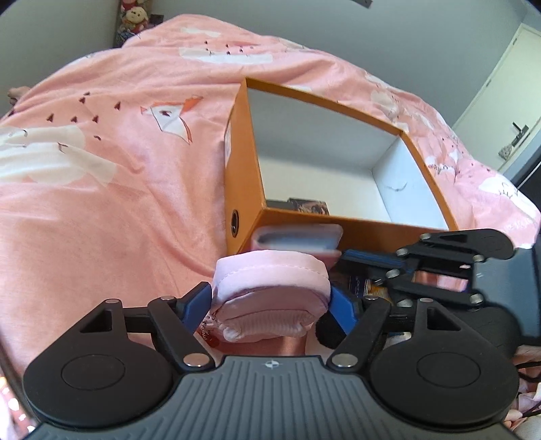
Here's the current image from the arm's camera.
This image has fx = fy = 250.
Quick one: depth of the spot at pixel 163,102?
Around 329 millimetres.
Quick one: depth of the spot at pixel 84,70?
Around 269 millimetres.
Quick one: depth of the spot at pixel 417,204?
Around 338 millimetres.
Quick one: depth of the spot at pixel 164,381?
Around 48 millimetres.
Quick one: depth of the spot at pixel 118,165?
Around 219 millimetres.
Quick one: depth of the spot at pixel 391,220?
Around 386 millimetres.
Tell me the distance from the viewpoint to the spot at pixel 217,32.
654 millimetres.
